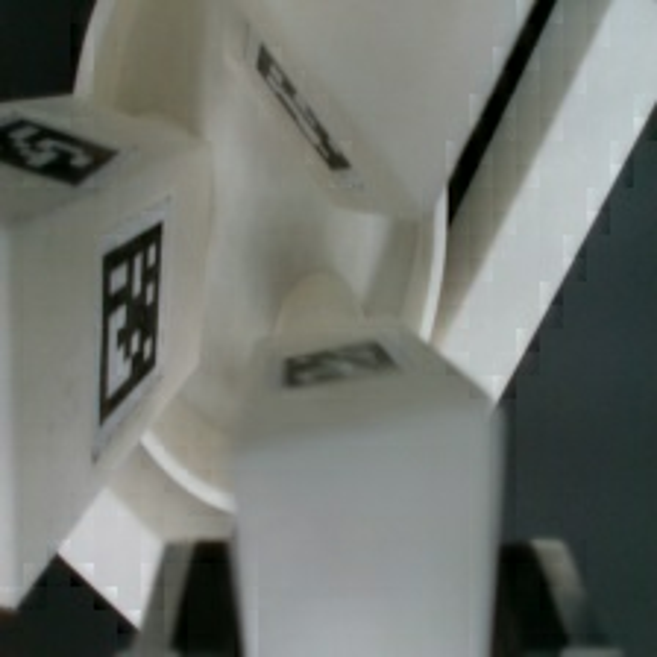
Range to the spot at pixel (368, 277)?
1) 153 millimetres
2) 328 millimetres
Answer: 1) 153 millimetres
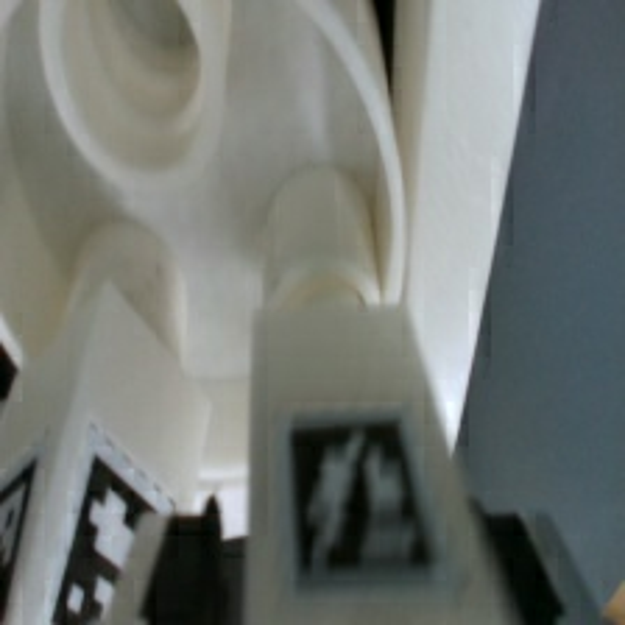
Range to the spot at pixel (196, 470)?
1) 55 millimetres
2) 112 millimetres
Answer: 2) 112 millimetres
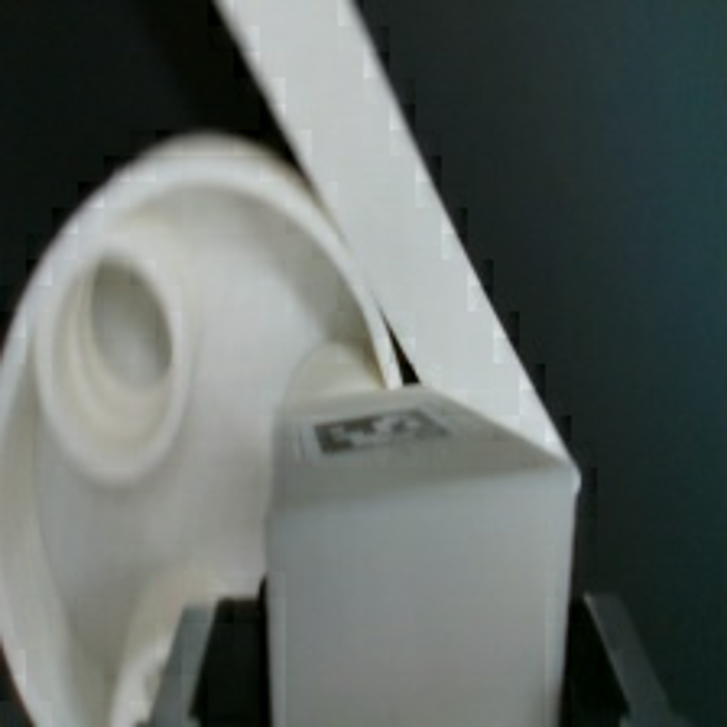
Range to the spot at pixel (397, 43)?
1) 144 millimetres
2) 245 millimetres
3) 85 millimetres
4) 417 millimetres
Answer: 1) 144 millimetres
